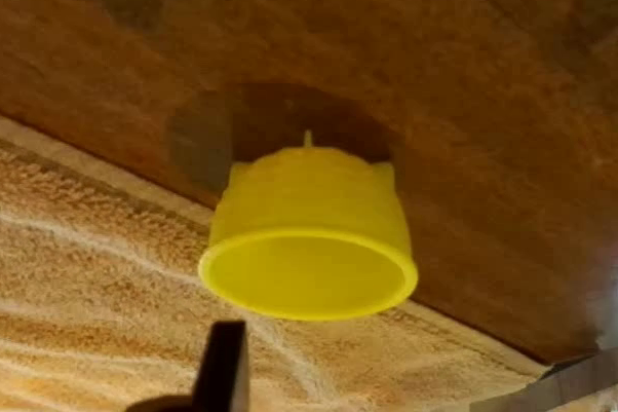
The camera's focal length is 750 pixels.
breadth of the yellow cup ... 2.2 in
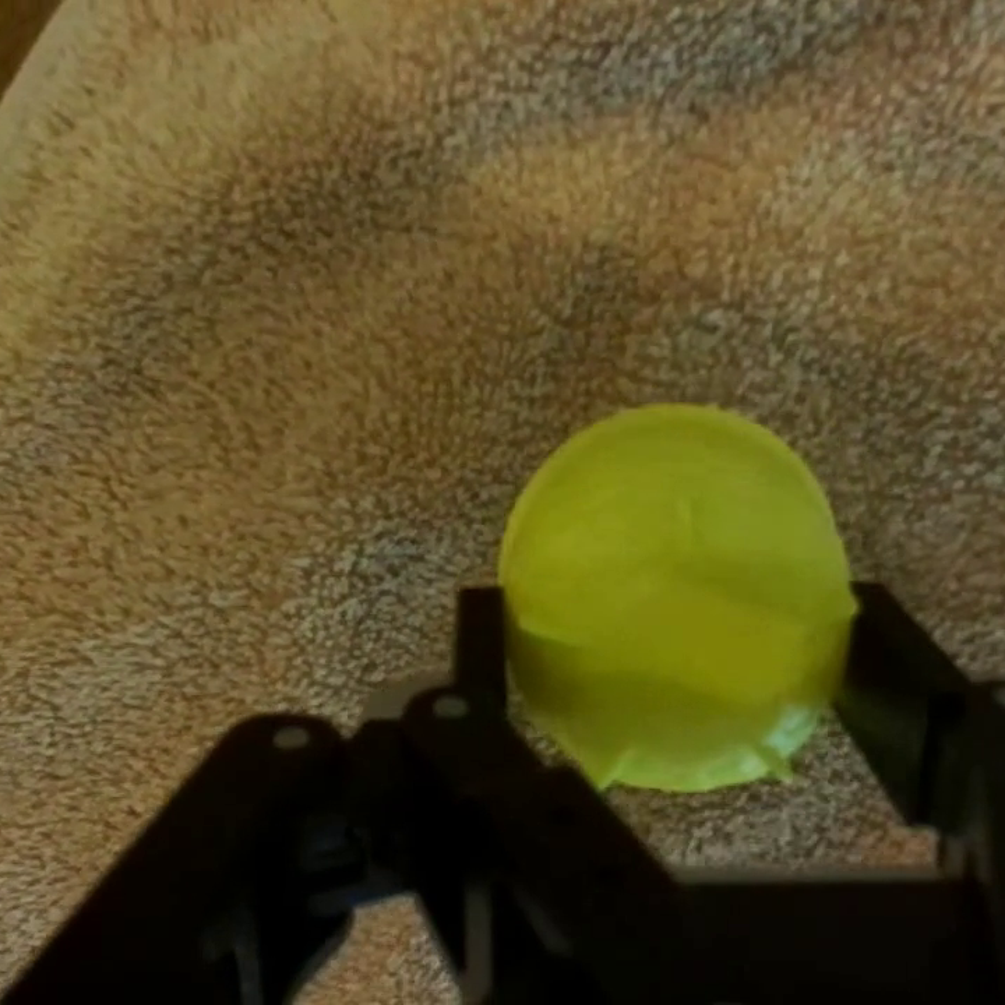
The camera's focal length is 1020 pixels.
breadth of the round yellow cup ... 1.9 in
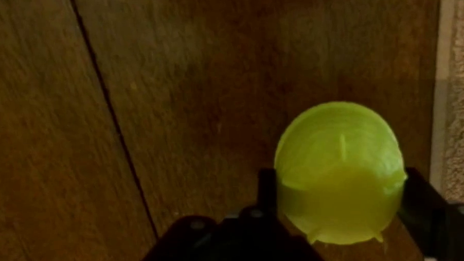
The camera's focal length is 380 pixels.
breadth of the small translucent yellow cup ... 1.9 in
